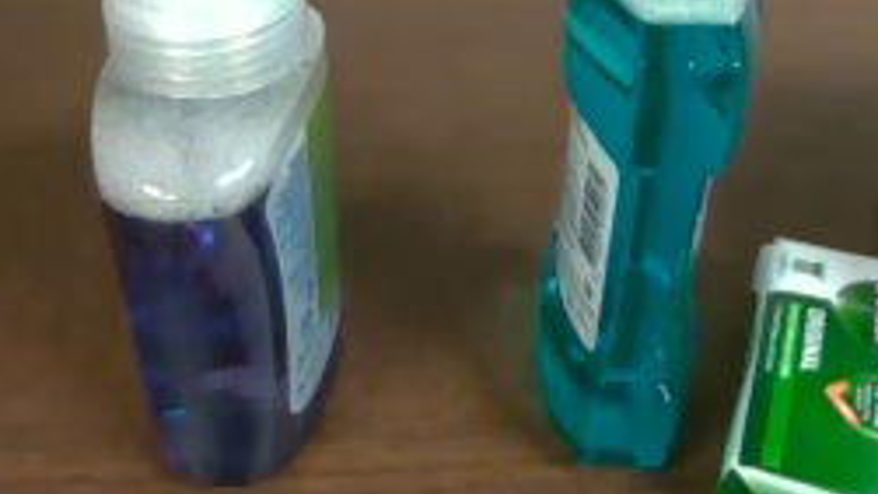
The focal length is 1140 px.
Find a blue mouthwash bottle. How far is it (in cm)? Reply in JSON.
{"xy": [659, 61], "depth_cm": 22.6}
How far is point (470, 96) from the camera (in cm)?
42.4
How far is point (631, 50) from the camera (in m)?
0.227
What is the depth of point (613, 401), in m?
0.280
